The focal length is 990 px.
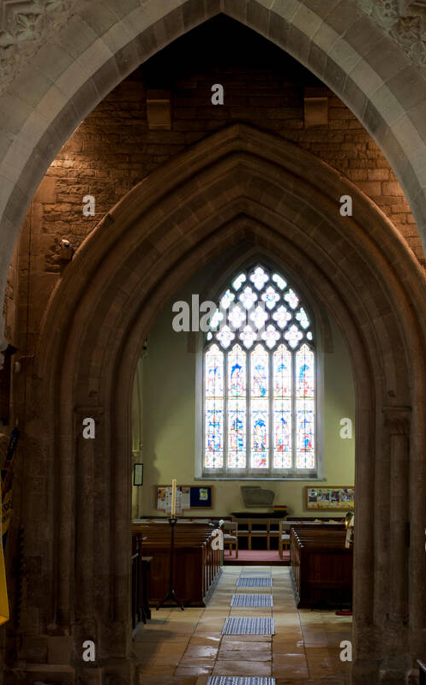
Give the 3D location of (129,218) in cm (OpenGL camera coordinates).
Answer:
(-69, 102, -819)

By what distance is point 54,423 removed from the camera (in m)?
8.01

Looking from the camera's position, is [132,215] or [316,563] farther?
[316,563]

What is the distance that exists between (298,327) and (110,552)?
30.6 feet

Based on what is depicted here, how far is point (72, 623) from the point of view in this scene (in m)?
8.00

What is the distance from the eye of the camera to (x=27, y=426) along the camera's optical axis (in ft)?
26.2

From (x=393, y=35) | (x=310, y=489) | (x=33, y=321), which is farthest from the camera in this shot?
(x=310, y=489)

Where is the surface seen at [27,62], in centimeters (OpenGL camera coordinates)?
(-83, 127, -451)

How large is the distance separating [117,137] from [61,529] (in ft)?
10.7

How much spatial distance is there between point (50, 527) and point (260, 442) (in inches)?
369

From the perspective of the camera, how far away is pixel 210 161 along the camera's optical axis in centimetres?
834

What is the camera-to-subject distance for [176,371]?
17.1 meters

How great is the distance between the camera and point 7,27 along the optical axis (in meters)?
4.26

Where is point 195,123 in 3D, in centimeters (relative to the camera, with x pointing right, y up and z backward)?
(-15, 183, -833)

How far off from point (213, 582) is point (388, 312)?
6.74 m

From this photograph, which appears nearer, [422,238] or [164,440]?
[422,238]

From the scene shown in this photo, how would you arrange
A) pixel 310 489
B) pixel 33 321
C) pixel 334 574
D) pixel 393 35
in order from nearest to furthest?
pixel 393 35, pixel 33 321, pixel 334 574, pixel 310 489

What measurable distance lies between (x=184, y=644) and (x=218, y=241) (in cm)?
407

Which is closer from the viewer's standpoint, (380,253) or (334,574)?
(380,253)

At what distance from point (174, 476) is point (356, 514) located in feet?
27.9

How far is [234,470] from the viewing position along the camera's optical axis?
673 inches

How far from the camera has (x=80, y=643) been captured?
8.10 metres

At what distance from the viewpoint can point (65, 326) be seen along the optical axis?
26.8 feet
